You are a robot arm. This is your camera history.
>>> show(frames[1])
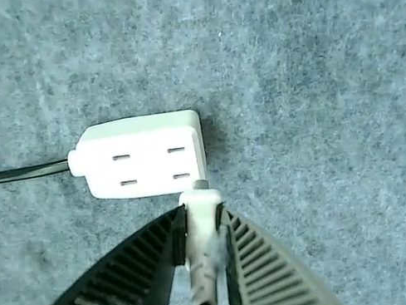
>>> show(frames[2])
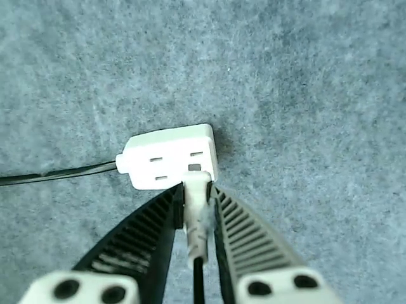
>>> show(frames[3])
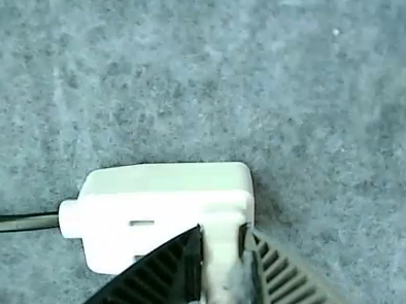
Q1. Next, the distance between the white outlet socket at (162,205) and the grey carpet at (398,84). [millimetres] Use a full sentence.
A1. The estimated distance from the grey carpet at (398,84) to the white outlet socket at (162,205) is 74 millimetres.

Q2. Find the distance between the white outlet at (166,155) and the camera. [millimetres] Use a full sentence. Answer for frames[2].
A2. The white outlet at (166,155) has a depth from the camera of 150 millimetres.

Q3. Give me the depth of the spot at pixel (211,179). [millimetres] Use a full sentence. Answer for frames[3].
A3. The z-distance from the camera to the spot at pixel (211,179) is 132 millimetres.

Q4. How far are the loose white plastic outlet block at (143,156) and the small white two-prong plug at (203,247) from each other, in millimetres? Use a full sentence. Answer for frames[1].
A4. The 3D distance between the loose white plastic outlet block at (143,156) and the small white two-prong plug at (203,247) comes to 46 millimetres.

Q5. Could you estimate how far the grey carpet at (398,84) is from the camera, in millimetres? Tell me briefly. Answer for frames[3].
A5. The grey carpet at (398,84) sits 129 millimetres from the camera.

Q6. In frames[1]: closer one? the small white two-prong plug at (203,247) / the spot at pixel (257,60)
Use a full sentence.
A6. The nearer to the camera, of the small white two-prong plug at (203,247) and the spot at pixel (257,60), is the small white two-prong plug at (203,247).

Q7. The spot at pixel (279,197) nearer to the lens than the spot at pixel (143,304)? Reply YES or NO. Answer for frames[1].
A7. NO

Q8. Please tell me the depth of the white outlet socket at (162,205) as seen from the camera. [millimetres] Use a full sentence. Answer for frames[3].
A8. The range from the camera to the white outlet socket at (162,205) is 129 millimetres.

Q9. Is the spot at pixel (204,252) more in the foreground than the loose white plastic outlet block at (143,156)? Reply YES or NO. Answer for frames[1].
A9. YES

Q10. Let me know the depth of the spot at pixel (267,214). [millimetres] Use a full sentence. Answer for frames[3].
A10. Seen from the camera, the spot at pixel (267,214) lies at a depth of 148 millimetres.

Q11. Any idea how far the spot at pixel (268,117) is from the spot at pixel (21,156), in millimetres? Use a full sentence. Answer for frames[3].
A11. The distance of the spot at pixel (268,117) from the spot at pixel (21,156) is about 73 millimetres.

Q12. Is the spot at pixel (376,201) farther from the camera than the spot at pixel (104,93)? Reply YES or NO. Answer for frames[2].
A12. YES

